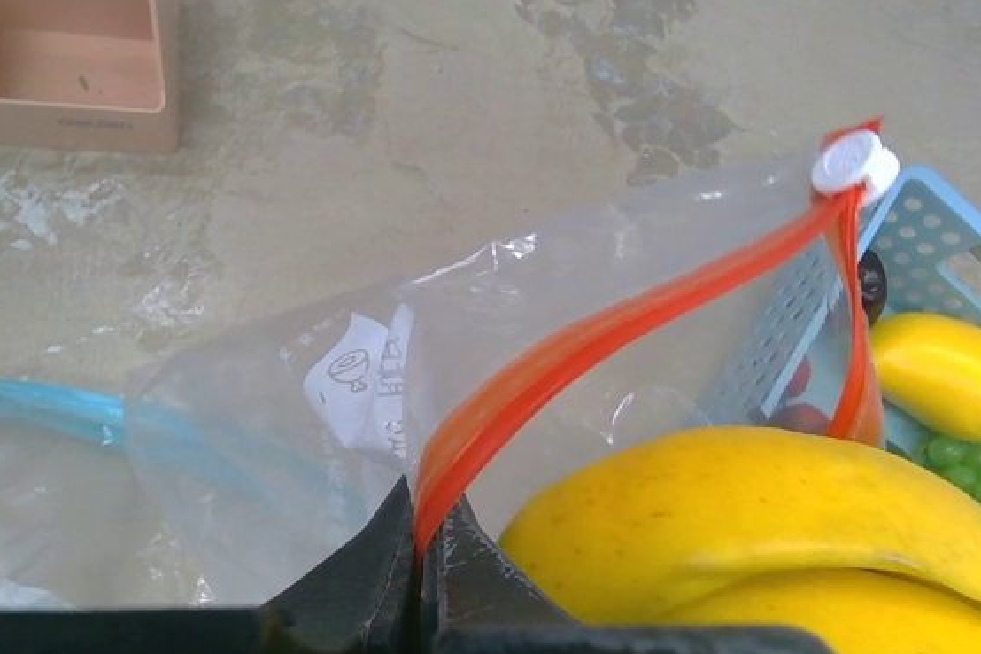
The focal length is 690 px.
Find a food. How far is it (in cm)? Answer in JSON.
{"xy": [948, 371], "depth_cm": 38.5}
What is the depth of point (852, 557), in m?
0.104
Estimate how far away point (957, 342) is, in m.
0.387
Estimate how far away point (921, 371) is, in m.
0.387
